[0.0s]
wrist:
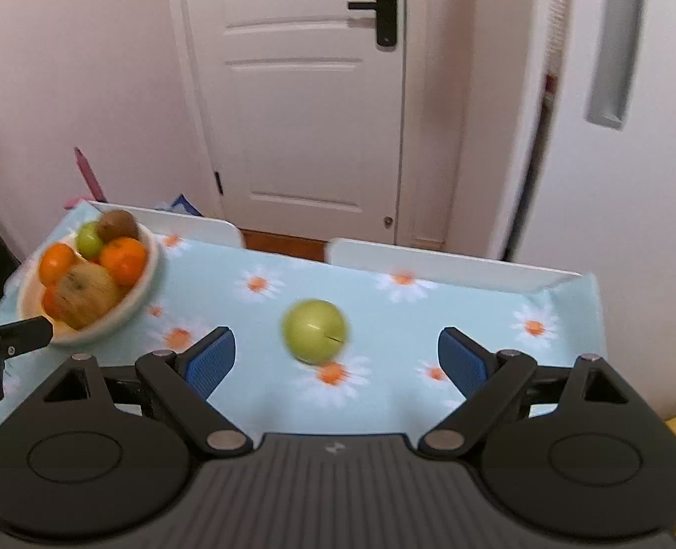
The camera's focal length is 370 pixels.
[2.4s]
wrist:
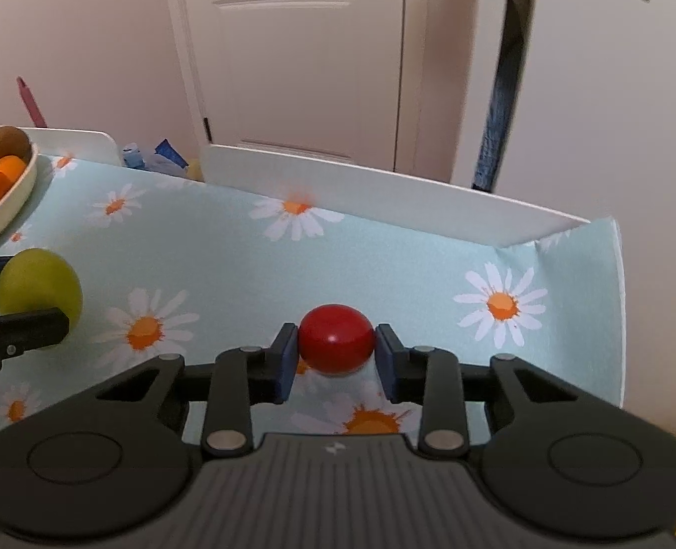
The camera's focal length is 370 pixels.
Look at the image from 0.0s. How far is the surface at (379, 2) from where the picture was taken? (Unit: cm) 84.9
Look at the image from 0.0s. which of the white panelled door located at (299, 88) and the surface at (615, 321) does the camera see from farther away white panelled door located at (299, 88)
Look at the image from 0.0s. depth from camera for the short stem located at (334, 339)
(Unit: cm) 29.8
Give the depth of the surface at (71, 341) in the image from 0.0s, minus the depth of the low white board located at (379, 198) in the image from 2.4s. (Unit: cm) 7.8
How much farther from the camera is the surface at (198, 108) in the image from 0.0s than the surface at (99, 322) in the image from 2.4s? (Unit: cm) 107.6
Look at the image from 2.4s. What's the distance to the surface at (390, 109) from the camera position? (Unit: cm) 105.5
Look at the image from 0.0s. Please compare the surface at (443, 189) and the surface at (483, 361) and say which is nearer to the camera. surface at (483, 361)
